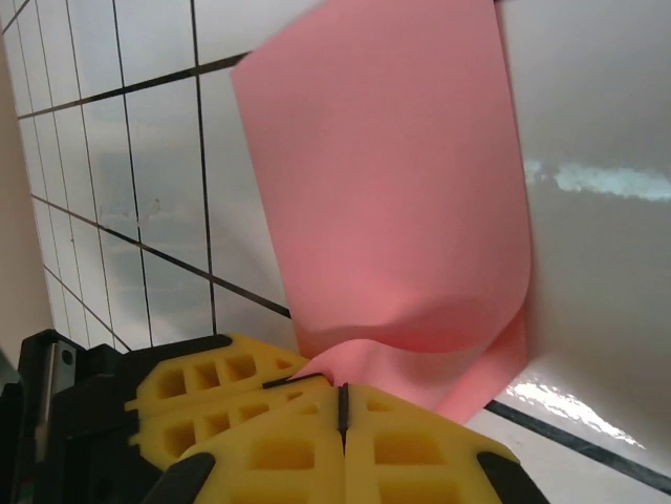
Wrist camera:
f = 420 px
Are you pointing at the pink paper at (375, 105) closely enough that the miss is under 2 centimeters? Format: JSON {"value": false}
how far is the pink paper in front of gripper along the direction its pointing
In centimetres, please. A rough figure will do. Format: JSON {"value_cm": 6}
